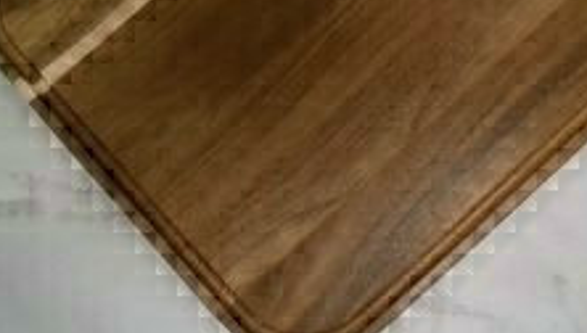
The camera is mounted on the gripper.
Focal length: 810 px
As the crow flies, the spot at pixel [281, 56] to the dark walnut cutting board near [371, 80] is 5 centimeters.
The spot at pixel [321, 165] appears at a camera distance of 45 centimeters.
Looking through the camera, the dark walnut cutting board near [371, 80] is about 45 centimeters away.
Along the camera's viewing axis, the spot at pixel [331, 117] is 45 centimeters out.
The camera sees the spot at pixel [255, 196] at a depth of 46 centimeters.
The camera sees the spot at pixel [477, 99] at a depth of 44 centimeters.
